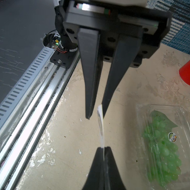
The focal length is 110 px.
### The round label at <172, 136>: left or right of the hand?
Right

